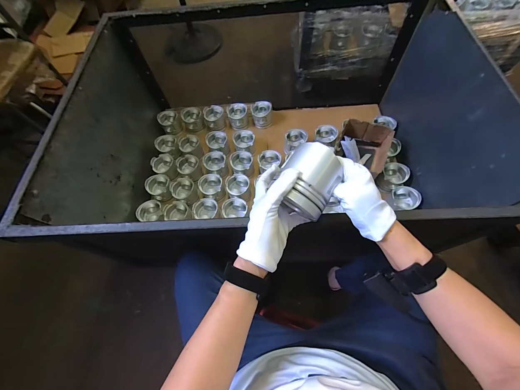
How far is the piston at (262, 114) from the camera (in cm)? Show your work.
Endpoints: (261, 101), (261, 128)
True span ≈ 12.9 cm
Span in pixels = 128 - 101 = 27 px
Focal length ≈ 240 px
Depth = focal length × true span / span in pixels = 240 × 12.9 / 27 = 114.7 cm
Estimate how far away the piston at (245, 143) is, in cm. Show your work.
Endpoints: (243, 129), (243, 151)
True span ≈ 9.3 cm
Span in pixels = 151 - 129 = 22 px
Depth = focal length × true span / span in pixels = 240 × 9.3 / 22 = 101.5 cm
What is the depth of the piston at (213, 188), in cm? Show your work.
Endpoints: (198, 187), (224, 187)
True span ≈ 10.6 cm
Span in pixels = 224 - 198 = 26 px
Depth = focal length × true span / span in pixels = 240 × 10.6 / 26 = 97.8 cm
